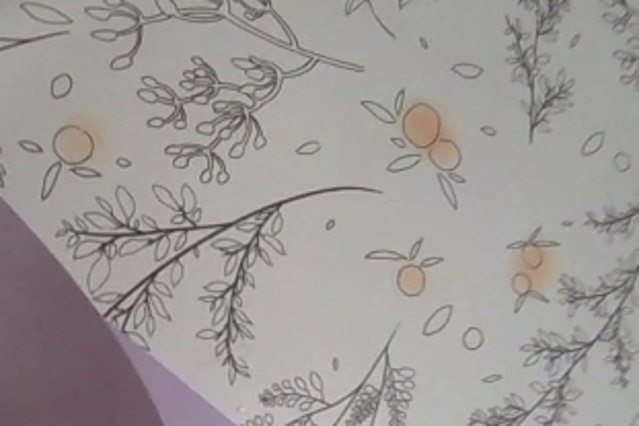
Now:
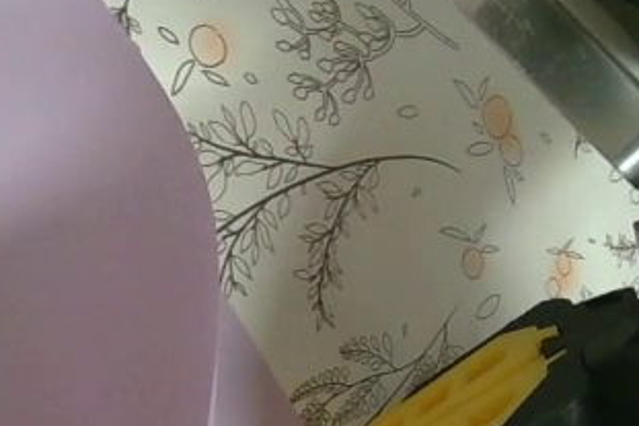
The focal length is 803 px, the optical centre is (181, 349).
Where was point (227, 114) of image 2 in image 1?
[102, 202]
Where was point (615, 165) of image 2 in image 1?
moved
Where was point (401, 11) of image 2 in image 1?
[287, 51]
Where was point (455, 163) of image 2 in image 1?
[374, 185]
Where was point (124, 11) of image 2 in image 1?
out of view
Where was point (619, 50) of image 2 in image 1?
moved
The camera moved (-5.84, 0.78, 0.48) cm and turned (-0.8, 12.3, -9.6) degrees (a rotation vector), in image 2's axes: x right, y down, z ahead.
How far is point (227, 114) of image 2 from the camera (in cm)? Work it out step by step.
In image 1: (102, 202)
Lens distortion: small
With the camera's turn undone = (102, 202) rotated by (0.8, -12.3, 9.6) degrees = (-50, 157)
Shift in x = -50 − 227 = -277 px
Pixels from centre = -50 − 181 = -231 px
Depth = (focal length × move right − pixels from centre × move ahead) ÷ shift = (803 × (-5.84) − (-231) × 0.48) ÷ (-277) = (-4689.52 − (-110.88)) ÷ (-277) = -4578.64 ÷ (-277) = 16.5 cm
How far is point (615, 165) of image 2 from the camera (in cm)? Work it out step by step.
In image 1: it moved, so can't triangulate
Estimated depth ≈ 10.4 cm
